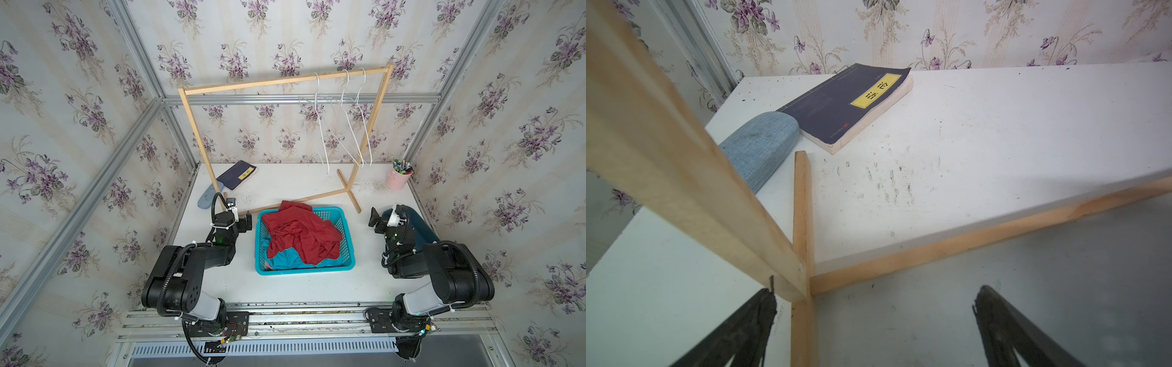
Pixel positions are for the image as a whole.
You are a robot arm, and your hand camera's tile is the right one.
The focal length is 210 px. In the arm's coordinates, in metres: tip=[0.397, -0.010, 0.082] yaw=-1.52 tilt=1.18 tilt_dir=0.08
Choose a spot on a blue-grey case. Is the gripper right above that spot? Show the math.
Blue-grey case: pixel (759, 147)
Where the gripper would land: (883, 324)
Error right in the picture ≈ -0.135 m
Error up in the picture ≈ 0.158 m
Picture right, in the arm's axes = (cos(yaw), sin(yaw)) = (cos(-1.52), sin(-1.52)) = (0.051, -0.999)
Picture up, in the arm's axes = (-sin(yaw), cos(yaw)) = (0.999, 0.051)
Move = error right × picture right + error up × picture up = -0.135 × (0.051, -0.999) + 0.158 × (0.999, 0.051) = (0.151, 0.143) m
Target = tip + move = (0.397, -0.010) + (0.151, 0.143) = (0.548, 0.133) m
Length of the move = √(0.151² + 0.143²) = 0.208 m
Lined up (within 0.02 m)? 0.208 ≥ 0.02, so no
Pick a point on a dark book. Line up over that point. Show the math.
Dark book: pixel (849, 104)
Where the gripper would land: (883, 324)
Error right in the picture ≈ -0.041 m
Error up in the picture ≈ 0.254 m
Picture right, in the arm's axes = (cos(yaw), sin(yaw)) = (cos(-1.52), sin(-1.52)) = (0.051, -0.999)
Picture up, in the arm's axes = (-sin(yaw), cos(yaw)) = (0.999, 0.051)
Move = error right × picture right + error up × picture up = -0.041 × (0.051, -0.999) + 0.254 × (0.999, 0.051) = (0.252, 0.054) m
Target = tip + move = (0.397, -0.010) + (0.252, 0.054) = (0.649, 0.044) m
Length of the move = √(0.252² + 0.054²) = 0.258 m
Lined up before moving (within 0.02 m)? 0.258 ≥ 0.02, so no
